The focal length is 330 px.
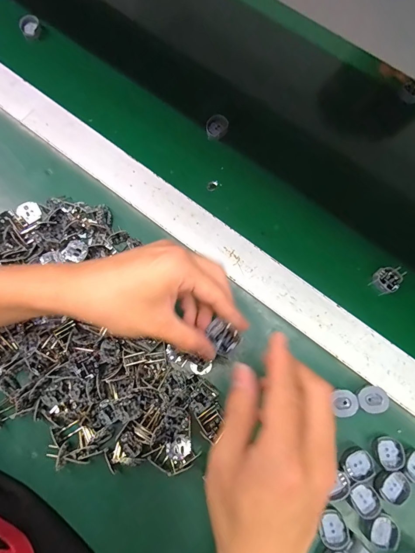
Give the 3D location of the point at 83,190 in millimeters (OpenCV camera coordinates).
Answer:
(-150, -104, 401)

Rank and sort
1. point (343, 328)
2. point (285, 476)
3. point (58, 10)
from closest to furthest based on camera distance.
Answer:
1. point (285, 476)
2. point (343, 328)
3. point (58, 10)

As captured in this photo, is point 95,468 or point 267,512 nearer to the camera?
point 267,512

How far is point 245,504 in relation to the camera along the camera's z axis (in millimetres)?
183

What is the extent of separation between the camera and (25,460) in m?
0.32

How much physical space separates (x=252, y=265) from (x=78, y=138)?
0.27 meters

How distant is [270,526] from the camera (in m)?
0.18

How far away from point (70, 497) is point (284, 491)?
9.32 inches

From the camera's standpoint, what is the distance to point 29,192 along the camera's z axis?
40.5 cm

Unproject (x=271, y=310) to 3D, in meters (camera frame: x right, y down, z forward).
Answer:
(0.071, 0.037, 0.366)

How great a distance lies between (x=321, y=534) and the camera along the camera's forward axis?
0.997ft

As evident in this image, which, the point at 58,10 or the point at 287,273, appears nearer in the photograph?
the point at 287,273

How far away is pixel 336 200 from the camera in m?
1.05

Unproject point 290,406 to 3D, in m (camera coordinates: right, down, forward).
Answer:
(0.050, 0.078, 0.200)

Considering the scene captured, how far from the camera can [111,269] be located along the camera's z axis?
23.6cm

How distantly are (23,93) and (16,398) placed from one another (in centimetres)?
38.6

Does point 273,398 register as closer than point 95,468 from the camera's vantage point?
Yes

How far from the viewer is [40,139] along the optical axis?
1.375ft

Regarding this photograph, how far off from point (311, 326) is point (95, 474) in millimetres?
261

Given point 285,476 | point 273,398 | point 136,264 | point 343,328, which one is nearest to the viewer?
point 285,476

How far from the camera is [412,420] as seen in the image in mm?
333

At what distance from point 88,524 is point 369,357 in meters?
0.32

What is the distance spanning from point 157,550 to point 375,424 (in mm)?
235
